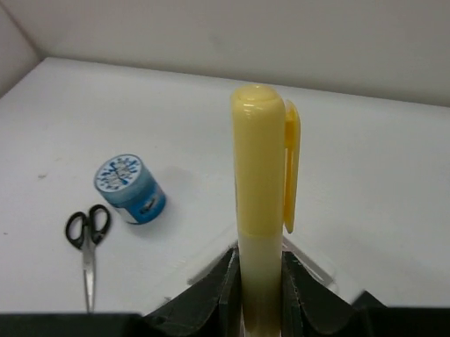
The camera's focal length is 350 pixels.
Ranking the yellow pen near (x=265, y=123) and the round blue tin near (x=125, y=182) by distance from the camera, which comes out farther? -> I think the round blue tin.
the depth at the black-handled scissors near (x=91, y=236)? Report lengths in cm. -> Somewhere near 45.8 centimetres.
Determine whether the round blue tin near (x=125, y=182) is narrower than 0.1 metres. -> Yep
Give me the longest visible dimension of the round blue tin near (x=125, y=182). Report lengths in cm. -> Best guess, 9.0 centimetres.
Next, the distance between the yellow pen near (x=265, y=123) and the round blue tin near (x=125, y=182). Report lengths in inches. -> About 14.3 inches apart.
